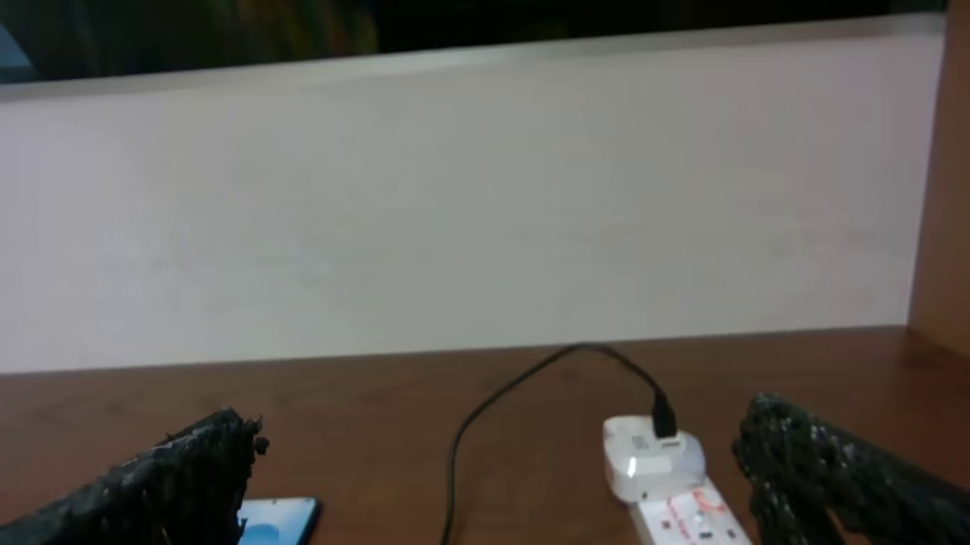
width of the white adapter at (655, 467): 6.8 cm.
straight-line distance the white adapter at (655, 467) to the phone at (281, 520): 28.6 cm.
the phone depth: 38.0 cm.
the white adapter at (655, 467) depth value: 34.5 cm.
